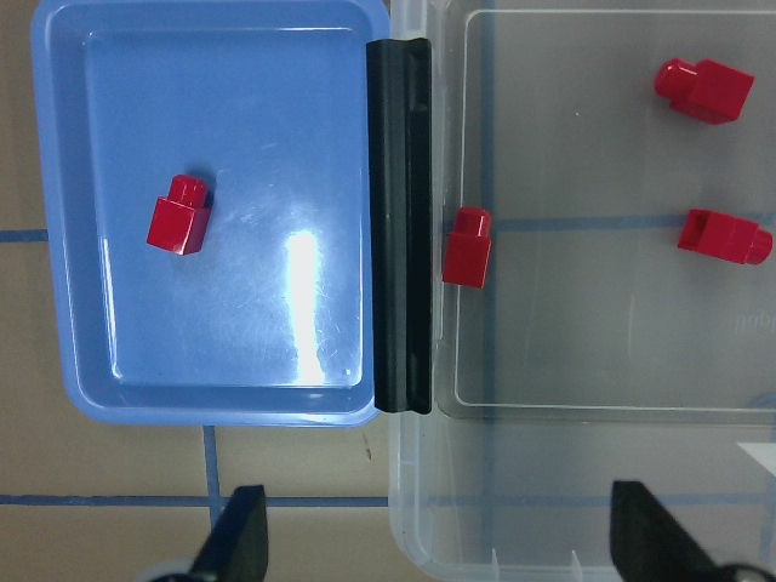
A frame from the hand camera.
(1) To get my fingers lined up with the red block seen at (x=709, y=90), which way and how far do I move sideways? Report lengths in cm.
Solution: right: 20.4 cm
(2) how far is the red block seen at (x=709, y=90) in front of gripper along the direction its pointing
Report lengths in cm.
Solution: around 24.6 cm
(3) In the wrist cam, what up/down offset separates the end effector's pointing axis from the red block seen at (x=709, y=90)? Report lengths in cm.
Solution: up: 17.0 cm
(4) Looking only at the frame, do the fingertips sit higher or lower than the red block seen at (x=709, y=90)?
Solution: lower
